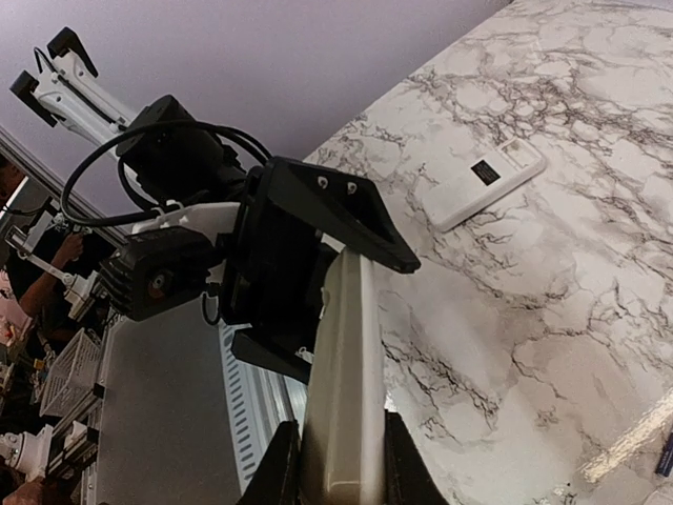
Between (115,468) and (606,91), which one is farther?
(115,468)

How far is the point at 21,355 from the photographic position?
85.88 inches

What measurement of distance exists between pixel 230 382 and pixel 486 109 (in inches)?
18.42

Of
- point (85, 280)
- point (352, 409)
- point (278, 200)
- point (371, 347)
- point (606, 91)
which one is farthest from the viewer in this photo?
point (85, 280)

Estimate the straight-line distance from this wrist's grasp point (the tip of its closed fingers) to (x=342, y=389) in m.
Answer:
0.02

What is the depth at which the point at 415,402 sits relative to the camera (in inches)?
10.34

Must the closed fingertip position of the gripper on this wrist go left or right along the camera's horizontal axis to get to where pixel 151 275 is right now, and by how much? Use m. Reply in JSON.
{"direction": "left", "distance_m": 0.080}

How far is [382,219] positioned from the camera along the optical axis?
0.18 m

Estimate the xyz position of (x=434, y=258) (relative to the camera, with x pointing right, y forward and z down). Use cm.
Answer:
(10.2, 33.7, 0.8)

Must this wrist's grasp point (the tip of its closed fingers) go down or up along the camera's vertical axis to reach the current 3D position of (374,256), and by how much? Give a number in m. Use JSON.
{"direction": "up", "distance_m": 0.049}

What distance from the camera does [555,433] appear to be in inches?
7.24

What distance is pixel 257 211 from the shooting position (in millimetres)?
185

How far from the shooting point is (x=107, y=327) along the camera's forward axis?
0.81 metres

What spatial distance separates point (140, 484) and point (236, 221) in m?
0.45

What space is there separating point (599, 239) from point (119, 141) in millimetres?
367

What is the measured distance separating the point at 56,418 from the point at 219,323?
3.151 feet

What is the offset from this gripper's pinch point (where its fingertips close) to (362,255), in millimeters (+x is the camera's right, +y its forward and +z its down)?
(12, 63, -49)

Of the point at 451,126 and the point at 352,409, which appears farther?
the point at 451,126

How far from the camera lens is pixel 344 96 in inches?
26.36

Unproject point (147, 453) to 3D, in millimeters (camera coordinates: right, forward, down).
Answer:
(-257, 417, 290)

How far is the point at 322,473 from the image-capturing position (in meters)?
0.07

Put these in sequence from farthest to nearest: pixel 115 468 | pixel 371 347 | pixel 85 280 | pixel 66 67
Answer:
pixel 85 280 → pixel 115 468 → pixel 66 67 → pixel 371 347

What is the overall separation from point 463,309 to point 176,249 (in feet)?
0.75

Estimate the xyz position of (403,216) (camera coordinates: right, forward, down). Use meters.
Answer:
(0.083, 0.398, -0.038)

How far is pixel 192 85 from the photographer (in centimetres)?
58.1

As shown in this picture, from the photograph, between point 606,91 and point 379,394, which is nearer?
point 379,394

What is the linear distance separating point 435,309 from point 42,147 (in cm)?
73.7
